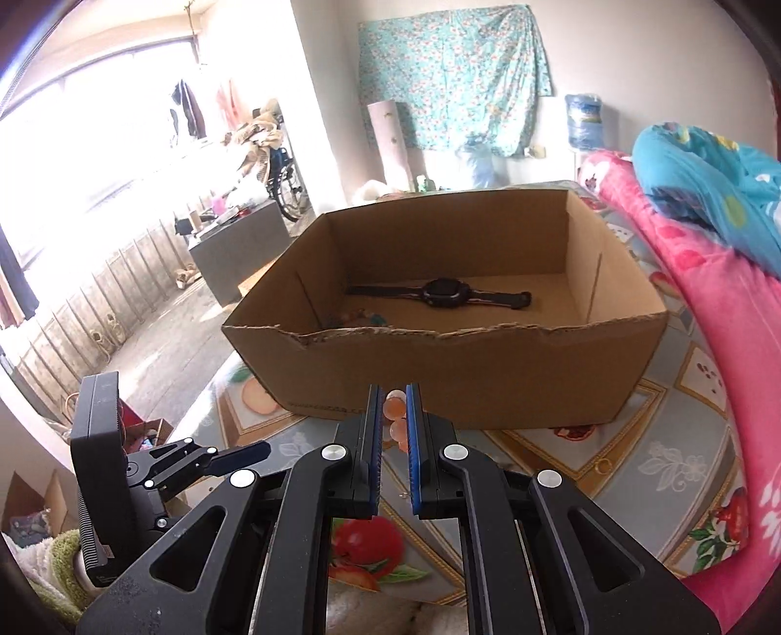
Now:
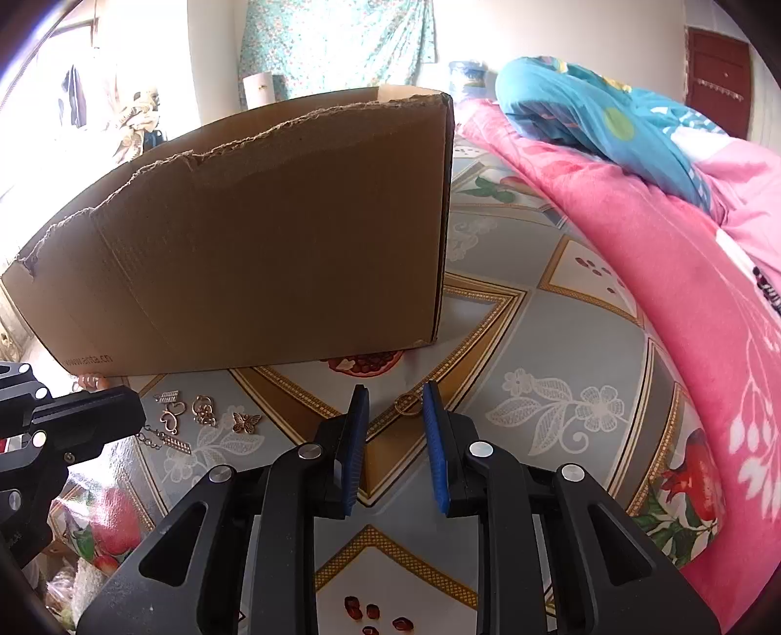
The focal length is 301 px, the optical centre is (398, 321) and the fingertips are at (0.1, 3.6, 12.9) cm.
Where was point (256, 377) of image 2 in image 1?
[505, 437]
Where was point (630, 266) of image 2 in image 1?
[729, 366]
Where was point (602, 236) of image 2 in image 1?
[715, 336]
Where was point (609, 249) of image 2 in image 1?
[719, 349]
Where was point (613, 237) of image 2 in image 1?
[723, 338]
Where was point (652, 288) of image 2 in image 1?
[740, 386]
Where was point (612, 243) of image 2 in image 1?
[721, 345]
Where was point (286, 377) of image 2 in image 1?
[527, 439]
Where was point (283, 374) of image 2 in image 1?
[525, 437]
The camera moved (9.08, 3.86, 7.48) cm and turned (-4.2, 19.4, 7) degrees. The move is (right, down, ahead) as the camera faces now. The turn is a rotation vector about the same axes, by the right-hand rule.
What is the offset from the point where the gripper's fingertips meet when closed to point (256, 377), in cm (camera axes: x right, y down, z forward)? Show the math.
Same point in image 1: (505, 437)
Lens distortion: too large to triangulate
Depth ~ 17.9 cm
Right of the camera ~ -9.3 cm
Down from the camera ~ 3.6 cm
Offset = (right, down, depth) - fingertips = (-9.3, 3.6, 17.9) - (0.1, 3.6, 12.9) = (-9.4, 0.0, 5.0) cm
Is that point where the fingertips would close? no
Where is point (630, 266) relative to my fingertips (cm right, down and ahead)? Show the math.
Same point in image 1: (729, 366)
Lens distortion: too large to triangulate
Depth ~ 19.9 cm
Right of the camera ~ 20.0 cm
Down from the camera ~ -4.8 cm
Offset = (right, down, depth) - fingertips = (20.0, -4.8, 19.9) - (0.1, 3.6, 12.9) = (19.9, -8.4, 7.0) cm
Is that point where the fingertips would close? no
